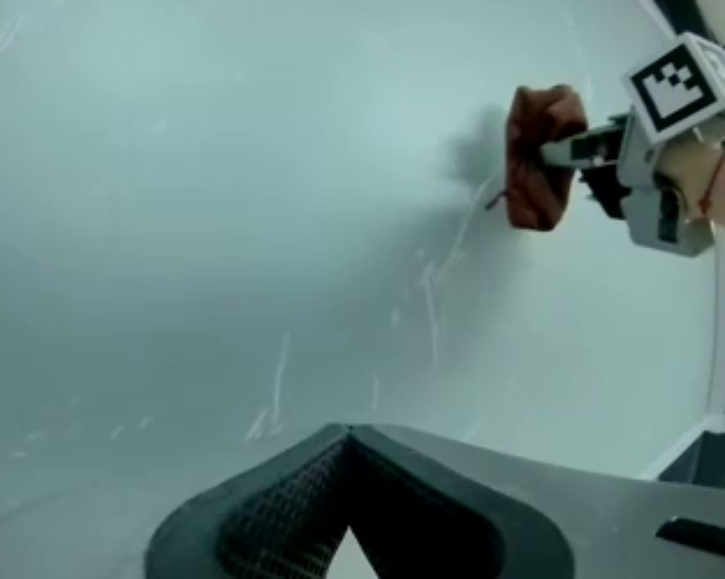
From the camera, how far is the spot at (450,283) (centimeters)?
About 31.2 centimeters from the camera.

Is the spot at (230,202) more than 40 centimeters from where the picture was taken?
No.

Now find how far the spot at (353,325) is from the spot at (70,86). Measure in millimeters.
approx 272 millimeters

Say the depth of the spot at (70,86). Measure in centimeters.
17.0 centimeters, roughly.

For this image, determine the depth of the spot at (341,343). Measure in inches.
It's about 10.5 inches away.

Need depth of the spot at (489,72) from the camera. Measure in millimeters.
Roughly 340 millimeters from the viewpoint.

